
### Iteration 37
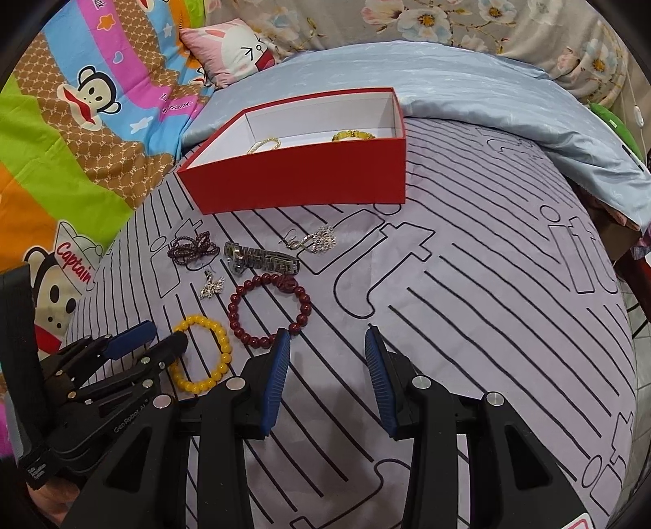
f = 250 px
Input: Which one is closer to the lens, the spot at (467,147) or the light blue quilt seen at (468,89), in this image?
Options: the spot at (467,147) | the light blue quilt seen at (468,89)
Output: the spot at (467,147)

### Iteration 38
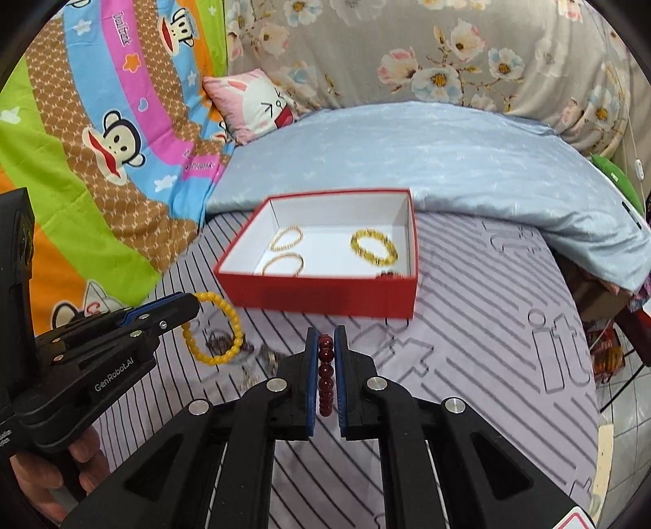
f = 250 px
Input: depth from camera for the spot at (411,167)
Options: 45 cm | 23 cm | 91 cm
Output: 45 cm
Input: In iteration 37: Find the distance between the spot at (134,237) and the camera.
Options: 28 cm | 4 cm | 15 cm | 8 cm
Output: 28 cm
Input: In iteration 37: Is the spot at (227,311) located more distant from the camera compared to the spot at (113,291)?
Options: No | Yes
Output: No
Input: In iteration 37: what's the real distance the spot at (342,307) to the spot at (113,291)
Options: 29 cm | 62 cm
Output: 29 cm
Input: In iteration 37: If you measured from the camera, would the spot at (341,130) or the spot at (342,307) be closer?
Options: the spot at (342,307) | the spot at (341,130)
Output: the spot at (342,307)
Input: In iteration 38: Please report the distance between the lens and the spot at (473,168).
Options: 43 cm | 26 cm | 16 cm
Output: 43 cm
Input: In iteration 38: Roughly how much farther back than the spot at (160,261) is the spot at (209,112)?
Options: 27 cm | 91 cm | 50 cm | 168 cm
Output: 27 cm
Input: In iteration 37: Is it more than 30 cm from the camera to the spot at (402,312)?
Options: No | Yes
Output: No
